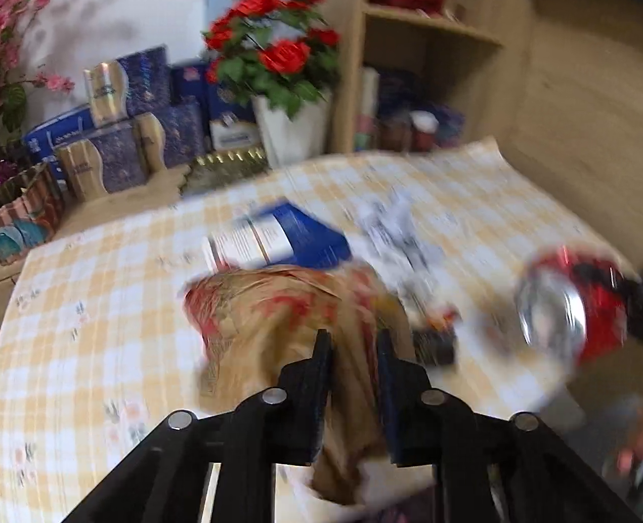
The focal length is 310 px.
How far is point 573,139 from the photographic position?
55.4 centimetres

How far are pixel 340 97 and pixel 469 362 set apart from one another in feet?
1.829

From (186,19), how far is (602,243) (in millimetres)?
1177

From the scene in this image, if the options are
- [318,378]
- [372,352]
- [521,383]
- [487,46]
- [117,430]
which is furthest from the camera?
[487,46]

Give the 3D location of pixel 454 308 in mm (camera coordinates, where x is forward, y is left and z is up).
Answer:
(368, -168, -61)

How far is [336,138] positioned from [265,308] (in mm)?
609

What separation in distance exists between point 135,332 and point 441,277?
1.360 feet

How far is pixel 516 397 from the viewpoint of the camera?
0.888ft

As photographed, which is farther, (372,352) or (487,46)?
(487,46)

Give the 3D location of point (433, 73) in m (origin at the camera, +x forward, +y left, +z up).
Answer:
(0.832, -0.350, 0.614)

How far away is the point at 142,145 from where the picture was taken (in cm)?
65.5

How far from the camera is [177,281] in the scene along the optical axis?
0.402m

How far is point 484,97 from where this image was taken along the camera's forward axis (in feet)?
2.242

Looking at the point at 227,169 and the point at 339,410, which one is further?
the point at 227,169

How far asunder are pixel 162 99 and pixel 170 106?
2.9cm

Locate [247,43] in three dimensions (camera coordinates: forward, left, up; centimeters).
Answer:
(43.5, 13.9, 37.6)

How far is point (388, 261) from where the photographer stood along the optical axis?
384 mm

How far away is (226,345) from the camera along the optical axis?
15.1 cm

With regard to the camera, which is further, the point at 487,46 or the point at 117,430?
the point at 487,46

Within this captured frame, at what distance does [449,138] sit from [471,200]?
349 mm

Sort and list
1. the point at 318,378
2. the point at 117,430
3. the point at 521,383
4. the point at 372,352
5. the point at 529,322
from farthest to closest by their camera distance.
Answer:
the point at 521,383 > the point at 117,430 > the point at 529,322 > the point at 372,352 > the point at 318,378

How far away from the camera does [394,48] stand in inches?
31.47

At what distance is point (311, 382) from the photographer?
0.086 metres
